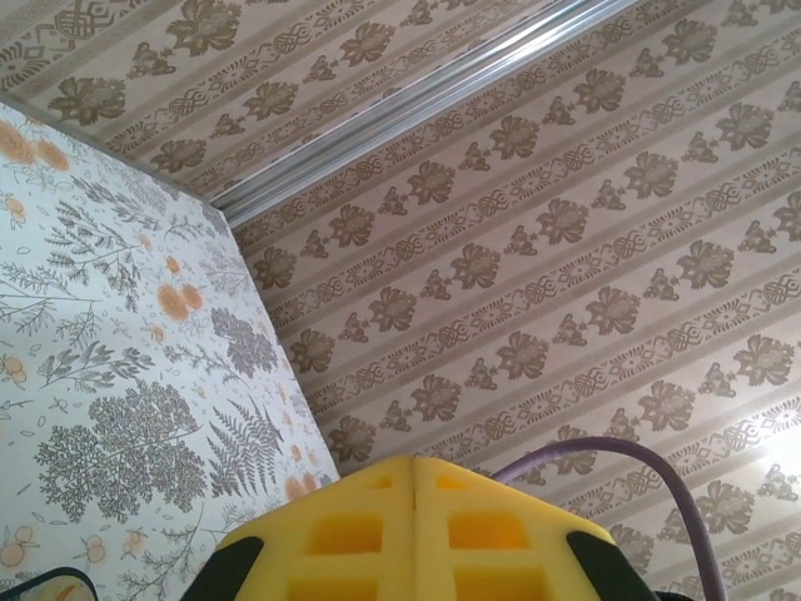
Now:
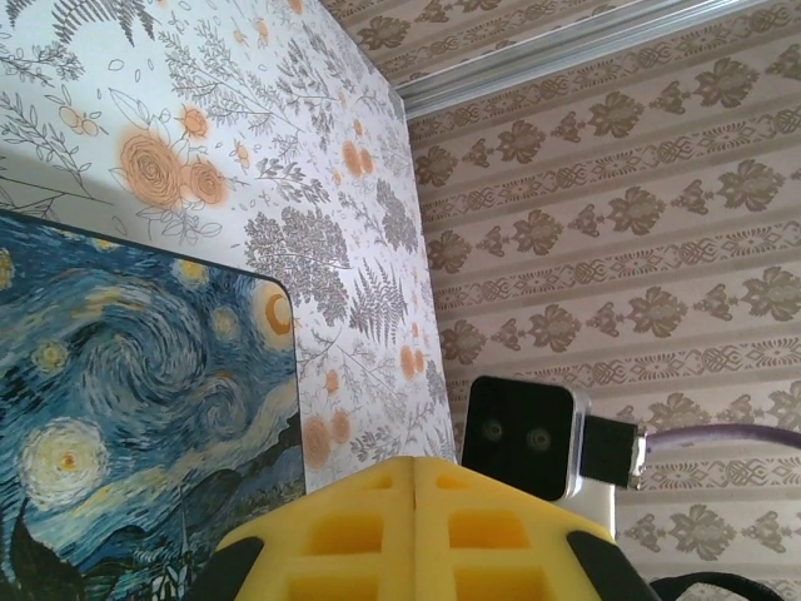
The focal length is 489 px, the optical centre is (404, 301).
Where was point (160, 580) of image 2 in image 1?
out of view
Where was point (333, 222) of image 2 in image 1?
[164, 386]
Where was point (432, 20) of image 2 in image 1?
[228, 133]
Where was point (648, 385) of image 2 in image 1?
[538, 426]
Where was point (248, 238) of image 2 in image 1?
[43, 468]
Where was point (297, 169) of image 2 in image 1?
[100, 348]
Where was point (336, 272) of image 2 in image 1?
[180, 442]
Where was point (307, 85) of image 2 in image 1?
[93, 246]
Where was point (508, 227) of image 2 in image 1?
[364, 310]
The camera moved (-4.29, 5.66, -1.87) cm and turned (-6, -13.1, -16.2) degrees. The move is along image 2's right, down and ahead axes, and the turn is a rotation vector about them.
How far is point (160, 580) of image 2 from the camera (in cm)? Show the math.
Match in image 1: out of view, so can't triangulate
Depth ~ 15.1 cm
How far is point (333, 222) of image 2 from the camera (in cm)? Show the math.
Match in image 1: (164, 386)
Lens distortion: small
With the camera's turn undone = (164, 386) rotated by (6, 13.1, 16.2) degrees = (285, 281)
Parallax in y = 281 - 222 = 59 px
Pixels from centre = 281 - 301 = -20 px
Depth = (focal length * move down - pixels from centre * move ahead) / parallax = (489 * 5.66 - (-20) * (-1.87)) / 59 = (2767.74 - 37.4) / 59 = 2730.34 / 59 = 46.3 cm
